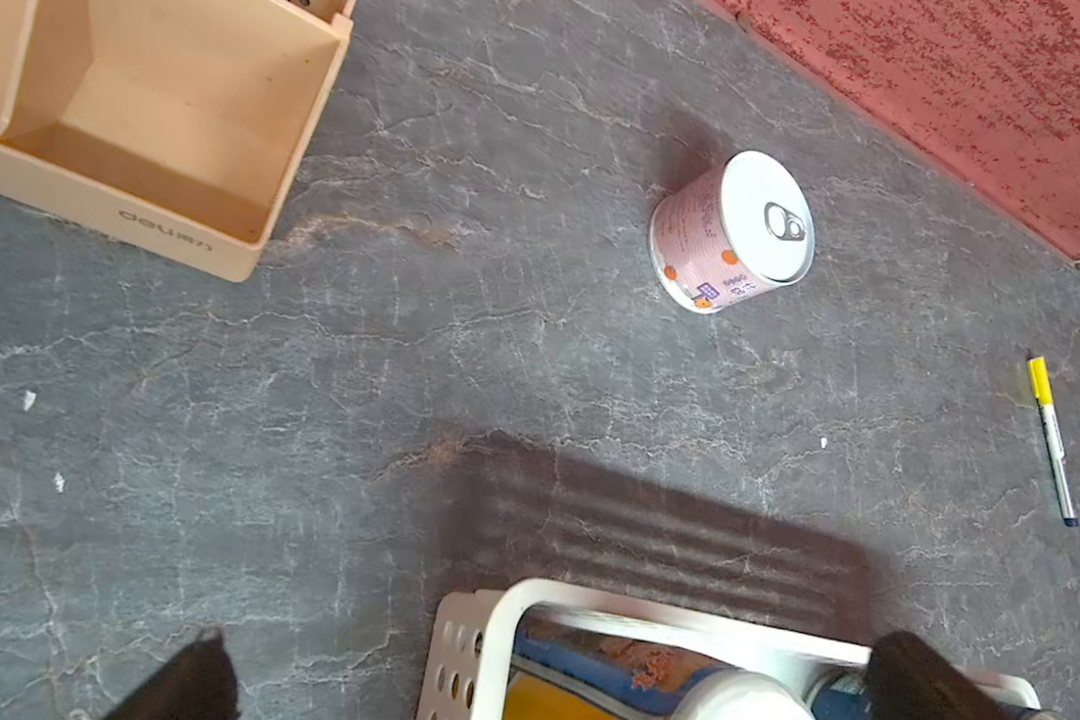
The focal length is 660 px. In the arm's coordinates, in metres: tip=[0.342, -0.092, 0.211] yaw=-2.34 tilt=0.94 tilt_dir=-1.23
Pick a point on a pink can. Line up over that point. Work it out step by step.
Pink can: at (729, 236)
Spot straight below the gripper: (279, 590)
Offset right in the image ~ 0.197 m
Offset up in the image ~ 0.162 m
Image right, in the arm's axes = (cos(yaw), sin(yaw)) = (cos(-2.34), sin(-2.34)) = (-0.696, -0.718)
Image up, in the arm's axes = (-sin(yaw), cos(yaw)) = (0.718, -0.696)
Move = offset right * image right + offset up * image up = 0.197 * (-0.696, -0.718) + 0.162 * (0.718, -0.696) = (-0.021, -0.254) m
Target = tip + move = (0.342, -0.092) + (-0.021, -0.254) = (0.321, -0.346) m
Length of the move = sqrt((-0.021)**2 + (-0.254)**2) = 0.255 m
Lined up to begin with (within 0.02 m)? 0.255 >= 0.02, so no
